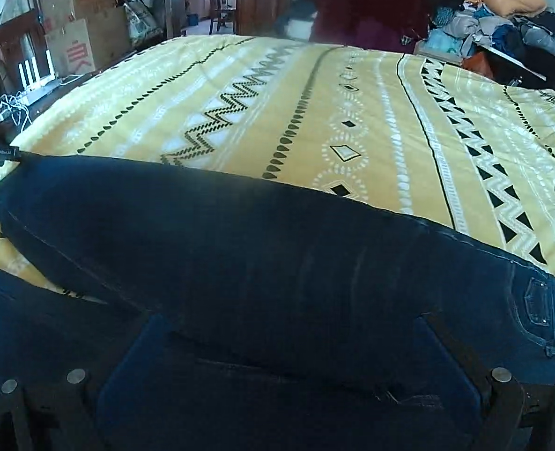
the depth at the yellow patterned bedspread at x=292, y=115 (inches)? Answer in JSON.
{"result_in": 19.1}
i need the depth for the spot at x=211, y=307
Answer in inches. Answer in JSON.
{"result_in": 8.2}
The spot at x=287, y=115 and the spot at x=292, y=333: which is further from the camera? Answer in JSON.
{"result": "spot at x=287, y=115"}
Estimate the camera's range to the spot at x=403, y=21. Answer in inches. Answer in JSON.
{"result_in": 43.0}
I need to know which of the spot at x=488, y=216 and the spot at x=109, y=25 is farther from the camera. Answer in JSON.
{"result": "spot at x=109, y=25"}
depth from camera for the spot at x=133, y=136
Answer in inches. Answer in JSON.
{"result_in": 16.4}
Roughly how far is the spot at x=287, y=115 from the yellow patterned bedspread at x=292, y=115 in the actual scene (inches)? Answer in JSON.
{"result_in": 0.3}
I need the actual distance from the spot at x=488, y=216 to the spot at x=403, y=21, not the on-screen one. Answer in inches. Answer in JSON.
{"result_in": 51.6}
